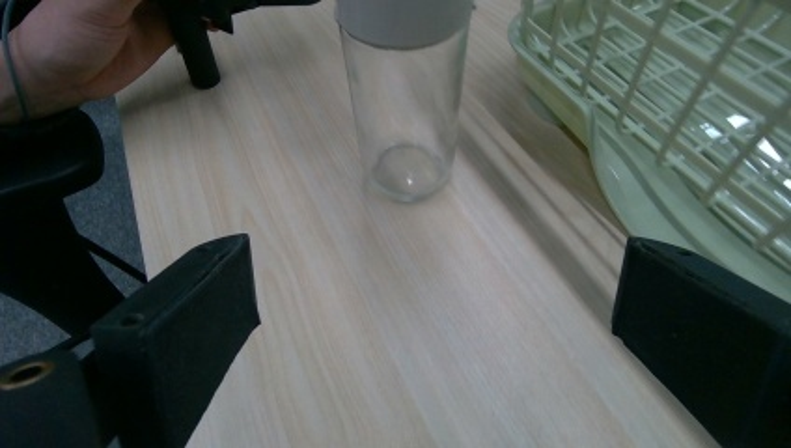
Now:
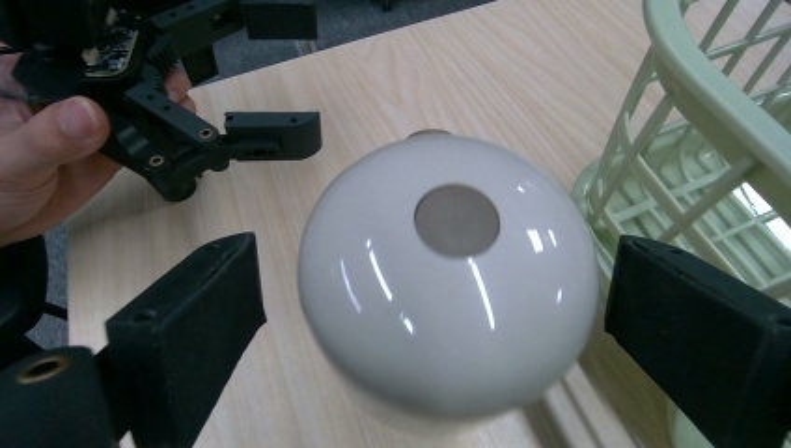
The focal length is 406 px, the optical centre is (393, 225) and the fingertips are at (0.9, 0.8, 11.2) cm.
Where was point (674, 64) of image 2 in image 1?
out of view
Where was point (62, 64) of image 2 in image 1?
out of view
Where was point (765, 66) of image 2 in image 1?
out of view
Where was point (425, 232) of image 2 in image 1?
out of view
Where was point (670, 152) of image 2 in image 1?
[580, 9]
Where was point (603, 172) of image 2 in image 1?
[529, 13]
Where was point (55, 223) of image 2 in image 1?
[117, 87]
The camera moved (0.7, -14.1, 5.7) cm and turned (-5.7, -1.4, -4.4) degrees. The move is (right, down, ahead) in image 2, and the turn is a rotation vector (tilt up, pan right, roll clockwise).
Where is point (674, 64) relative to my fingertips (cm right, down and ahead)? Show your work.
Match in image 1: out of view, so can't triangulate
Estimated depth ≈ 10.8 cm
Right of the camera = (x - centre x) · depth / focal length = (674 - 393) · 10.8 / 406 = 7.5 cm
Down from the camera = (y - centre y) · depth / focal length = (64 - 225) · 10.8 / 406 = -4.3 cm
Offset = (right, down, depth) - fingertips = (7.5, -4.3, 10.8) - (0.9, 0.8, 11.2) = (6.6, -5.1, -0.4) cm
Between the fingers? no
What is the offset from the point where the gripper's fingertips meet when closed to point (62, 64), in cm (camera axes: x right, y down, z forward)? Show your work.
Match in image 1: out of view, so can't triangulate
Estimated depth ≈ 17.3 cm
Right of the camera ≈ -14.3 cm
Down from the camera ≈ -6.9 cm
Offset = (right, down, depth) - fingertips = (-14.3, -6.9, 17.3) - (0.9, 0.8, 11.2) = (-15.2, -7.7, 6.1) cm
Between the fingers? no
